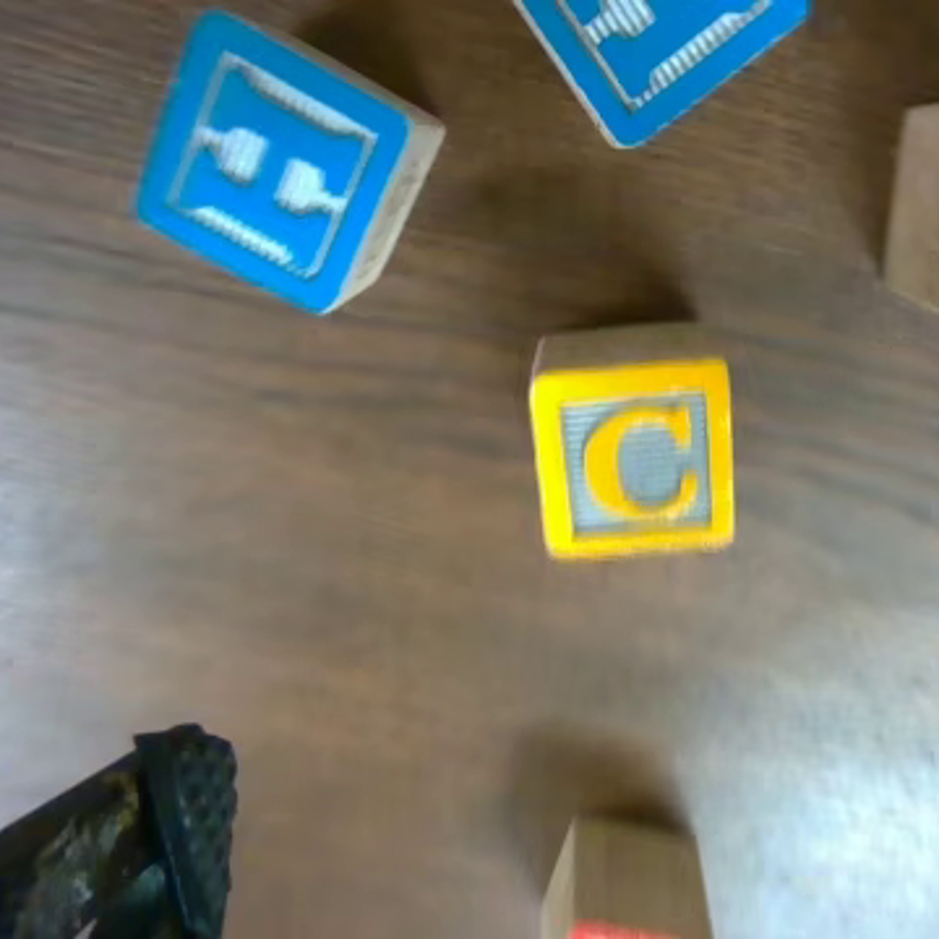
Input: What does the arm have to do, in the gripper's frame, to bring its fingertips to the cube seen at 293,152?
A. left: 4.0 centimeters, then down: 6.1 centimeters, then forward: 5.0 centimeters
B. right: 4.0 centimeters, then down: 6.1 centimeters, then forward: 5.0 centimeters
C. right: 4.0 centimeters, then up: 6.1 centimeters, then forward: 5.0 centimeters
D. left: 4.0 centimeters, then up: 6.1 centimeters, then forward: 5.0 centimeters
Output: D
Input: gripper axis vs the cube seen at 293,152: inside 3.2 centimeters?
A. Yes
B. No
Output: B
